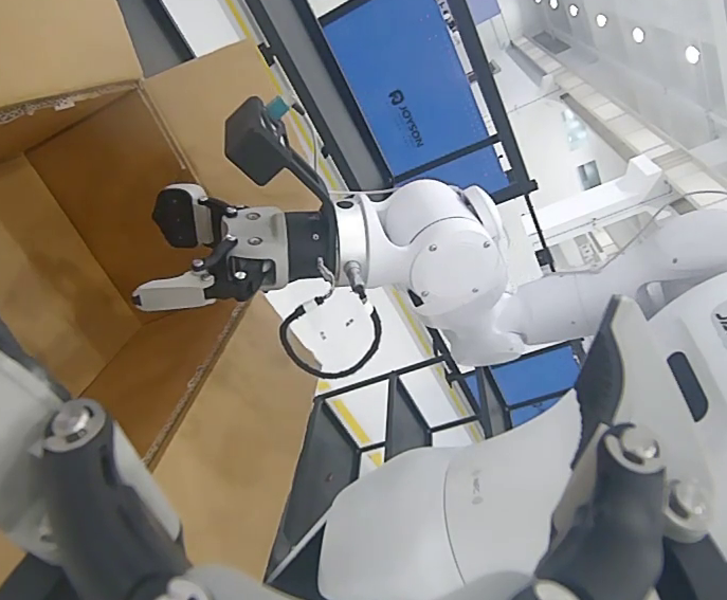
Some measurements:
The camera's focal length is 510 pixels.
From where this photo was taken, how far away is the point at x=638, y=37? (Unit: cm)
579 centimeters
Which is the far one, the point at x=267, y=506 or the point at x=398, y=440?
The point at x=398, y=440
Guess how far the point at x=538, y=488 is from the lens. (Unit: cm)
49 centimeters
Between the point at x=465, y=395 and the point at x=124, y=272, which is at greater depth?
The point at x=465, y=395
Report the depth value at the point at x=637, y=39. (Unit: cm)
584 centimeters
If you stretched a string from the point at x=465, y=395 straight to the point at x=267, y=506, how long would it be? (Unit: cm)
364 centimeters
